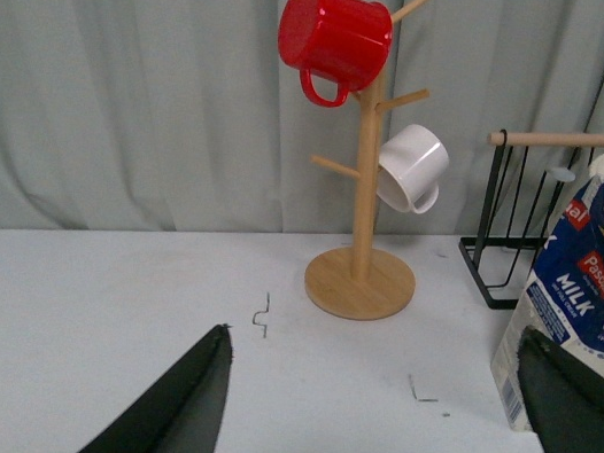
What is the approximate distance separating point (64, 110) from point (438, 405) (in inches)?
19.05

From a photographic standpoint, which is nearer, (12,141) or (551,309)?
(551,309)

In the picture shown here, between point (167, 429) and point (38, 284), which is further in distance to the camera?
point (38, 284)

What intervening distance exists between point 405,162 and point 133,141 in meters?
0.315

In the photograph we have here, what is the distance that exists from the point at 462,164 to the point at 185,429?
0.526m

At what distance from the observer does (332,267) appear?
0.536 meters

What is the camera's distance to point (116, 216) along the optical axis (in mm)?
615

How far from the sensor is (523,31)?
467mm

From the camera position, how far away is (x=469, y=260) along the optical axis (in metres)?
0.555

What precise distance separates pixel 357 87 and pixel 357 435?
28.5 centimetres

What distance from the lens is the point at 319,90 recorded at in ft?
1.418

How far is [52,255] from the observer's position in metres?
0.590

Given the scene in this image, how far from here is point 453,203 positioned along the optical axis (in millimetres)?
582

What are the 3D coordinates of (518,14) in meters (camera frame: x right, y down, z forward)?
(0.221, -0.217, 0.458)

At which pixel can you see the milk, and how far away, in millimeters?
(581, 296), 320 millimeters

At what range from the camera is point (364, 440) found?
358 millimetres

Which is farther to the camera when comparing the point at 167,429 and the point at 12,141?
the point at 12,141

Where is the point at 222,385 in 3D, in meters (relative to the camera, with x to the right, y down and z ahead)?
(-0.016, 0.033, 0.094)
